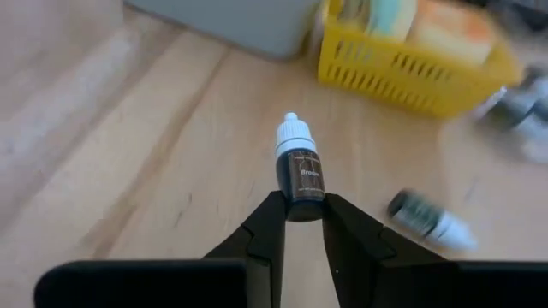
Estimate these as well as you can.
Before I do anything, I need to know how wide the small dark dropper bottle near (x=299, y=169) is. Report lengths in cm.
around 1.8 cm
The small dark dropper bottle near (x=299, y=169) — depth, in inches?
around 4.0 in
